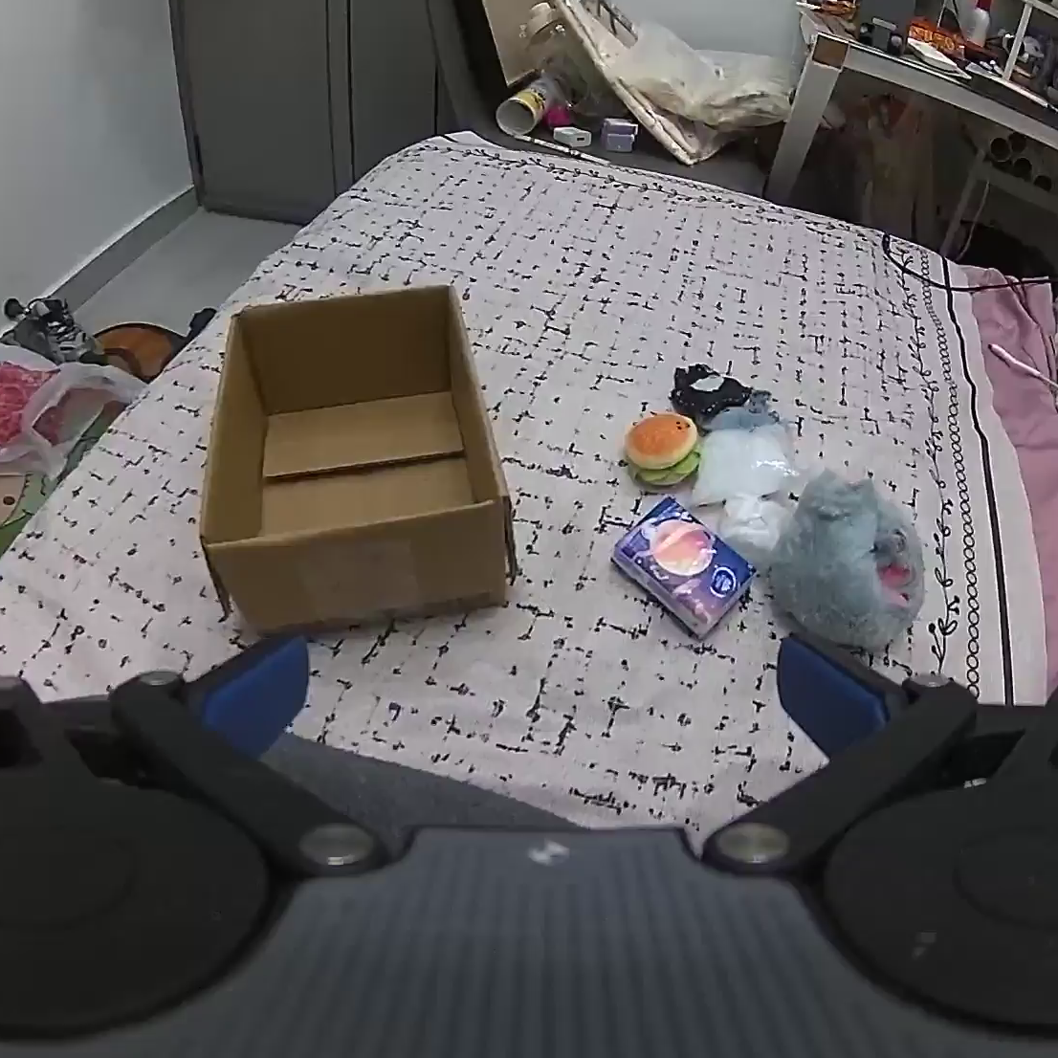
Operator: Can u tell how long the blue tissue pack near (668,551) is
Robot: 0.075 m
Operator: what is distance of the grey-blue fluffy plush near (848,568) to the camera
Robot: 0.362 m
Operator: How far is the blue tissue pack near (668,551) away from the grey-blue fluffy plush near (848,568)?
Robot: 0.106 m
